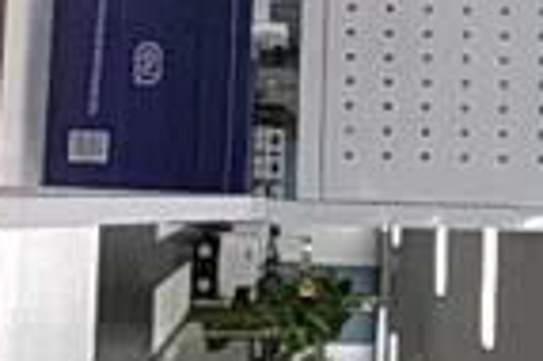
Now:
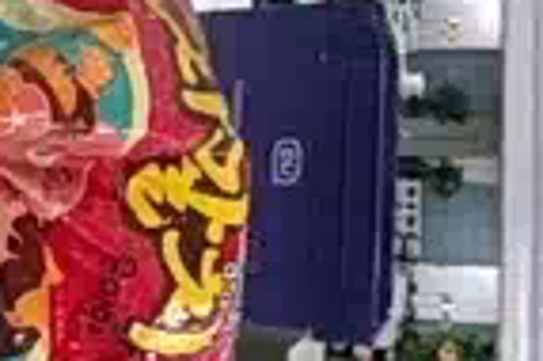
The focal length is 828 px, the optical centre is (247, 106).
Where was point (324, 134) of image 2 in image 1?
[182, 40]
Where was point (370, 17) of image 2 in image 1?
out of view
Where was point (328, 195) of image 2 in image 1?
[185, 93]
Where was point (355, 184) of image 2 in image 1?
[209, 84]
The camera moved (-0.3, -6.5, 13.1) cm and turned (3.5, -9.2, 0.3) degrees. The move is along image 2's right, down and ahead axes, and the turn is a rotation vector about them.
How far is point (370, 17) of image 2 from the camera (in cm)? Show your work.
Same point in image 1: out of view, so can't triangulate
Depth by eye ≈ 129.8 cm
